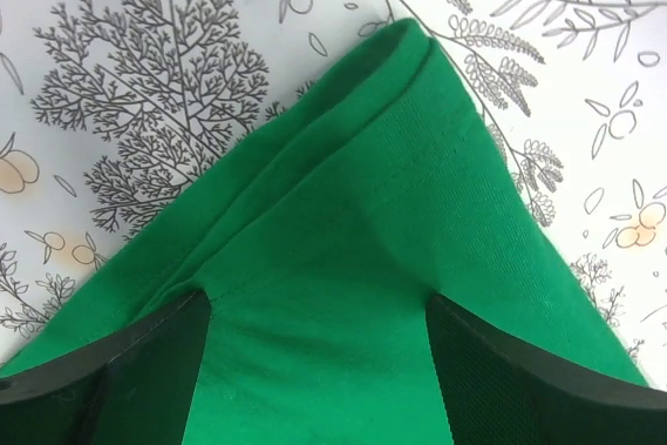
the green t-shirt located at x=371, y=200 depth along approach from the fingertips (m) = 0.011
lateral correction for the green t-shirt = right
